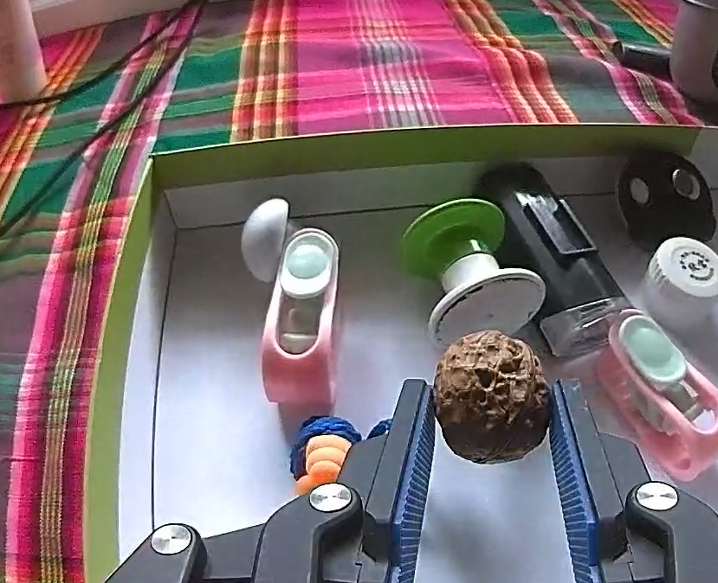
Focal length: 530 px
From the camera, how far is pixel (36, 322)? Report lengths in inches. 6.7
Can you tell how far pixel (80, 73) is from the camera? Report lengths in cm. 27.9
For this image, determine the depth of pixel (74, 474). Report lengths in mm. 137
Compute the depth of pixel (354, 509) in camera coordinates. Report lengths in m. 0.080
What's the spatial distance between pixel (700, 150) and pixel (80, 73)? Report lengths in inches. 13.3
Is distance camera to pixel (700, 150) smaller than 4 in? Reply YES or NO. NO.
